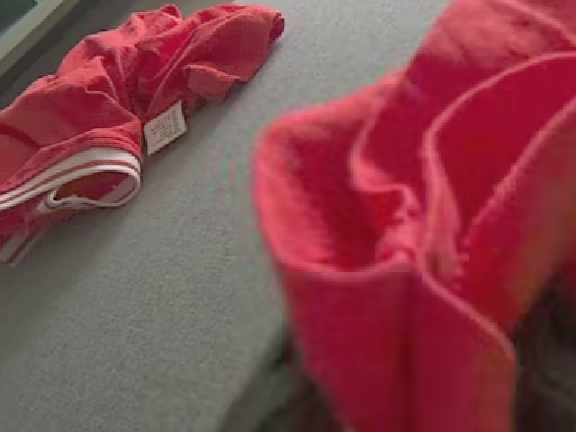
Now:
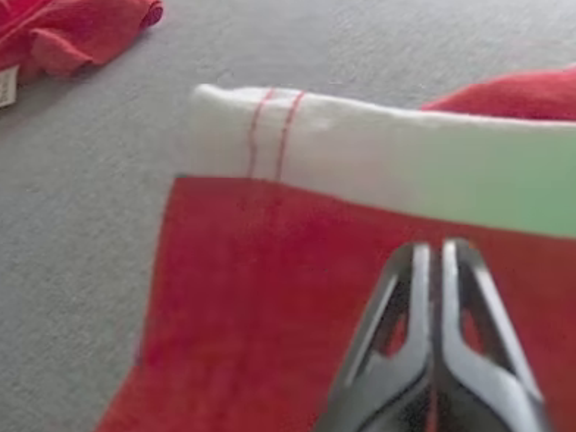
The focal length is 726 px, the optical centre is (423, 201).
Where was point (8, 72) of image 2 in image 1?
[174, 108]
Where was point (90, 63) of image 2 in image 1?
[238, 82]
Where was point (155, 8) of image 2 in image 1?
[278, 20]
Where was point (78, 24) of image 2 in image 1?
[220, 52]
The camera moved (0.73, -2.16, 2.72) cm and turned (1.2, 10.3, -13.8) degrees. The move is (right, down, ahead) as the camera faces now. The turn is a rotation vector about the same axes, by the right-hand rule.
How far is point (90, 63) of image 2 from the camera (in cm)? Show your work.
Match in image 1: (238, 82)
Lens distortion: small
With the camera's turn undone = (238, 82) rotated by (-1.2, -10.3, 13.8) degrees = (128, 31)
Parallax in x = 128 − 90 = 38 px
Pixels from centre = 128 − 423 = -295 px
Depth = (focal length × move right − pixels from centre × move ahead) / parallax = (726 × 0.73 − (-295) × 2.72) / 38 = (529.98 − (-802.4)) / 38 = 1332.38 / 38 = 35.1 cm
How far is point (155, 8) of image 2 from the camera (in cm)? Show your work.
Match in image 1: (278, 20)
Lens distortion: small
With the camera's turn undone = (278, 20) rotated by (-1.2, -10.3, 13.8) degrees = (187, -19)
Parallax in x = 187 − 155 = 32 px
Pixels from centre = 187 − 423 = -236 px
Depth = (focal length × move right − pixels from centre × move ahead) / parallax = (726 × 0.73 − (-236) × 2.72) / 32 = (529.98 − (-641.92)) / 32 = 1171.9 / 32 = 36.6 cm
